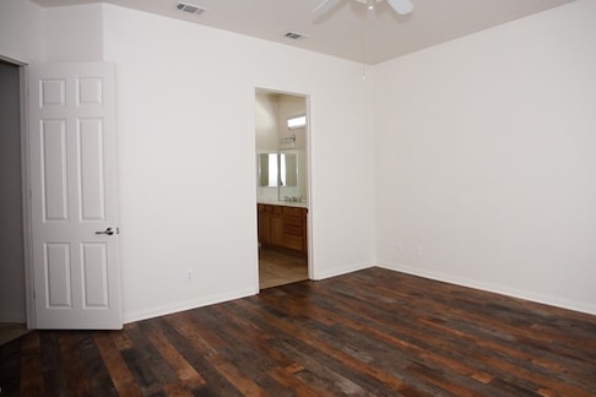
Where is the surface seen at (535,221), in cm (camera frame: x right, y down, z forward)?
(250, 24, 381)

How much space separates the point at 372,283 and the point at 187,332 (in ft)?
7.48

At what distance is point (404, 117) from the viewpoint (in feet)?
16.7

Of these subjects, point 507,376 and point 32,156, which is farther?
point 32,156

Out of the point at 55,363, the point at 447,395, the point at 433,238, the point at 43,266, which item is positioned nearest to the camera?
the point at 447,395

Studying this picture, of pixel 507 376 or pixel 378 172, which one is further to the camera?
pixel 378 172

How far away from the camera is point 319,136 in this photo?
504 centimetres

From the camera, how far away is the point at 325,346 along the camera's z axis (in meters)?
3.13

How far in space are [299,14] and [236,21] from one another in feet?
2.29

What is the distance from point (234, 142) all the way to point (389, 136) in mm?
2249

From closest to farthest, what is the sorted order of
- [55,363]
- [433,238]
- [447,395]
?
[447,395]
[55,363]
[433,238]

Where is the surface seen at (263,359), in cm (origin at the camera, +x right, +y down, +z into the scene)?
(-25, 120, 296)

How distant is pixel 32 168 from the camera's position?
11.8 feet

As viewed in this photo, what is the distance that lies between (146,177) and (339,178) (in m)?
2.46

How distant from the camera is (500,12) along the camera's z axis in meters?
3.57

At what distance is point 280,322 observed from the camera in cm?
366

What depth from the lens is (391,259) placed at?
5.44 m

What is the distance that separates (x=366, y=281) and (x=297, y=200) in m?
2.64

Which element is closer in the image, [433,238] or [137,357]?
[137,357]

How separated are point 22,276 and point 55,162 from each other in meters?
1.26

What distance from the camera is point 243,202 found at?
4.46 m

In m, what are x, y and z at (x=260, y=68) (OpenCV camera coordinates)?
(-0.43, -1.55, 4.50)

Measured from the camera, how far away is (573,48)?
3375 mm
